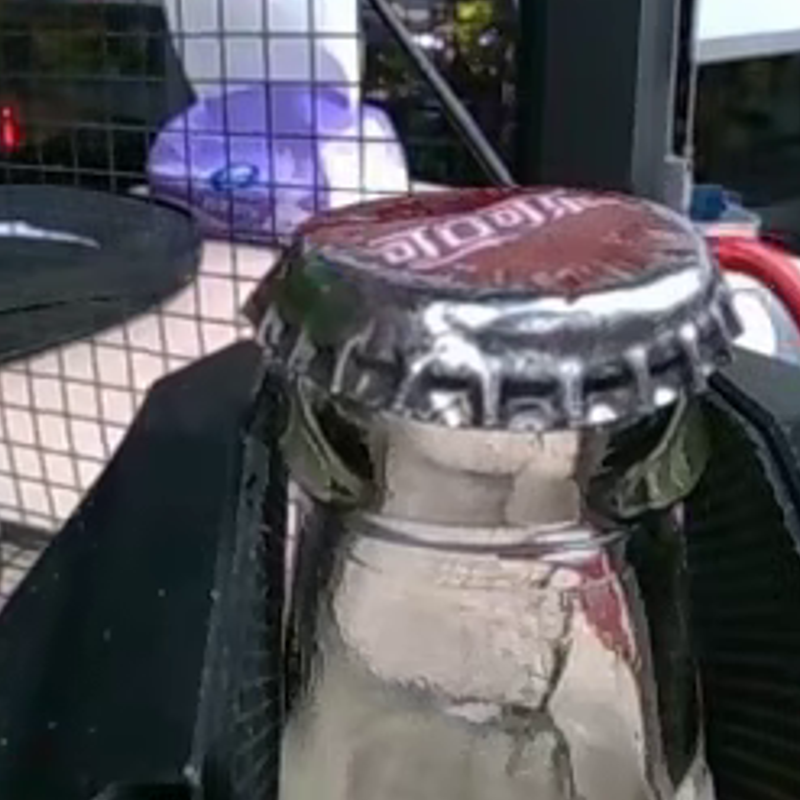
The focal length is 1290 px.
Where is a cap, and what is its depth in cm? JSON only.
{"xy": [532, 306], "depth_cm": 6.9}
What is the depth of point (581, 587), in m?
0.077
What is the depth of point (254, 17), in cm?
72.8
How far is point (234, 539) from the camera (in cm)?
7.2
